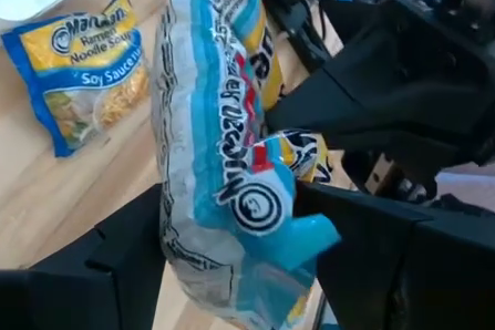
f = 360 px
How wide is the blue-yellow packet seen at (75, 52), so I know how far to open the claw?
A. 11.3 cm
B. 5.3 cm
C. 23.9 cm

A

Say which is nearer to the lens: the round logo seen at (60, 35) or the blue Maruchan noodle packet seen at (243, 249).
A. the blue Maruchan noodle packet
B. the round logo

A

